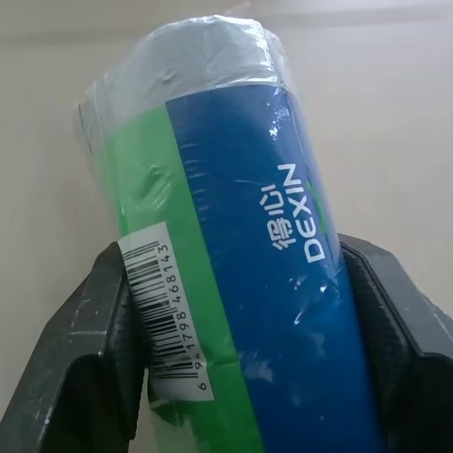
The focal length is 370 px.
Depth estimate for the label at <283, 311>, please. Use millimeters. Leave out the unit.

64

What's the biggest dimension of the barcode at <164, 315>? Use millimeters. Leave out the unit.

33

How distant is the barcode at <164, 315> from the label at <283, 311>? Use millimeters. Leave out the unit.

22

